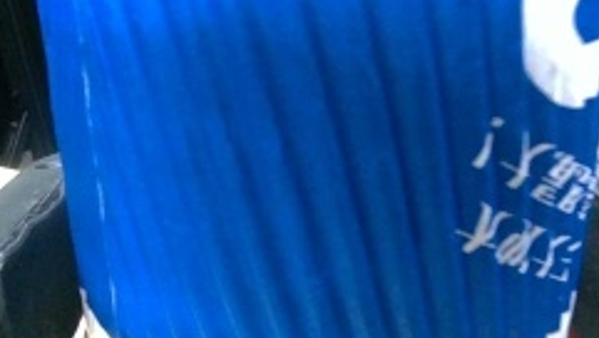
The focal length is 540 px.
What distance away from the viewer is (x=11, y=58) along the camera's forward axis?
1252 millimetres

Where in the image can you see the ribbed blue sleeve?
(319, 120)

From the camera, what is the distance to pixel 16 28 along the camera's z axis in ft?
3.939

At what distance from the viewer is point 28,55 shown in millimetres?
1243

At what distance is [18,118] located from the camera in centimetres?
133.1
